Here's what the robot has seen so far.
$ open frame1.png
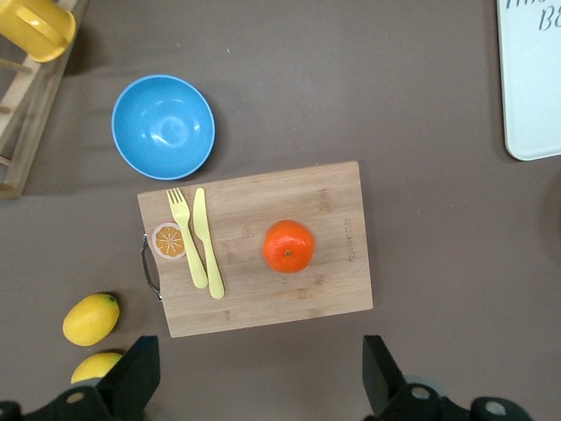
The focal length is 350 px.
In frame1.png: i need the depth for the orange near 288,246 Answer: Estimated at 466 millimetres.
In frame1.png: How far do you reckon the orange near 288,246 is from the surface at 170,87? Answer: Around 263 millimetres.
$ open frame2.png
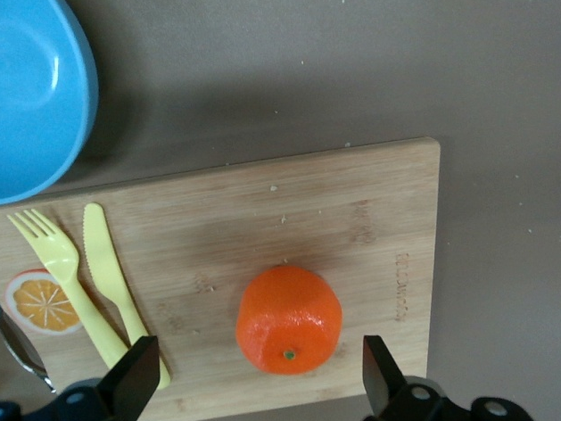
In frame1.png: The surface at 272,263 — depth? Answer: I'd estimate 478 millimetres.
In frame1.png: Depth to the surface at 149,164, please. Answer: Depth: 475 millimetres.
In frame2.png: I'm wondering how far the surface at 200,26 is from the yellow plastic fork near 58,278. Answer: Best guess: 192 millimetres.
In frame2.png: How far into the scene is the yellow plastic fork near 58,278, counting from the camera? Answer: About 239 millimetres from the camera.
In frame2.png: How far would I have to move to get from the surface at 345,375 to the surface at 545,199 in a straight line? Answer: I'd say 222 millimetres.
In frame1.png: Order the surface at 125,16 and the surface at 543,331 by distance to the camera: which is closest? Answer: The surface at 125,16, it seems.
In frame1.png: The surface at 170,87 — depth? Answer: Estimated at 459 millimetres.
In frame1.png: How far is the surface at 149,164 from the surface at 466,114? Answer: Just about 463 millimetres.
